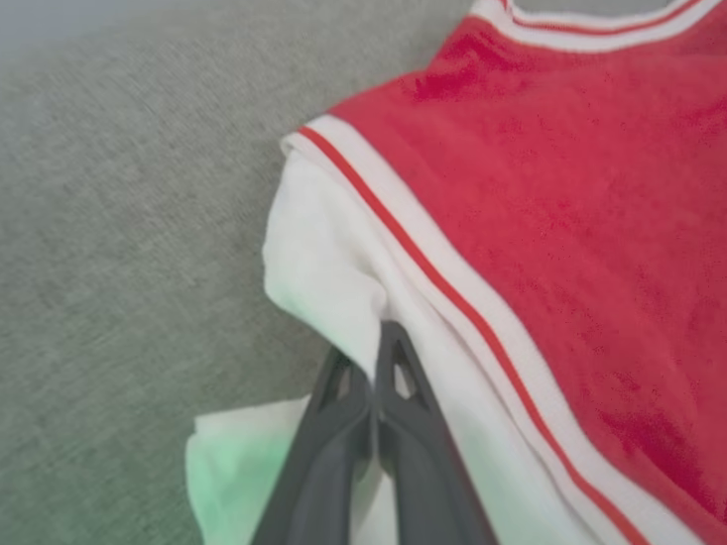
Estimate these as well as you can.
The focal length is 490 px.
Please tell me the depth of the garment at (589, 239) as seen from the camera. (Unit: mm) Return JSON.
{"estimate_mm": 140}
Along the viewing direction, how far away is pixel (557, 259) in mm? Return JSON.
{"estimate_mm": 136}
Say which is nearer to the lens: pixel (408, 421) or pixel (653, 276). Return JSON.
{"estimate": "pixel (408, 421)"}
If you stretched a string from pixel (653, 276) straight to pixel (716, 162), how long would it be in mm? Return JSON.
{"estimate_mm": 51}
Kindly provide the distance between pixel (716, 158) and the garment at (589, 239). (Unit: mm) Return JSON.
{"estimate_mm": 57}
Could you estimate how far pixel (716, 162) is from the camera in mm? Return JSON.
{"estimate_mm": 151}
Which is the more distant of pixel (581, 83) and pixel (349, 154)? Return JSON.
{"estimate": "pixel (581, 83)"}
